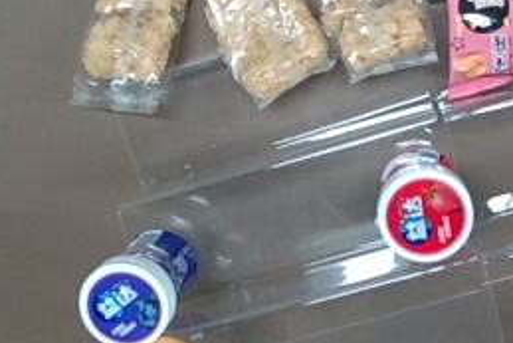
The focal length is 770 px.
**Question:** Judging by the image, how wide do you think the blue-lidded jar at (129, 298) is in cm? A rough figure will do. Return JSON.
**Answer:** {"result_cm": 5}

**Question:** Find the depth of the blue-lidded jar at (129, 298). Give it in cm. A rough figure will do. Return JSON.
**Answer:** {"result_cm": 45}

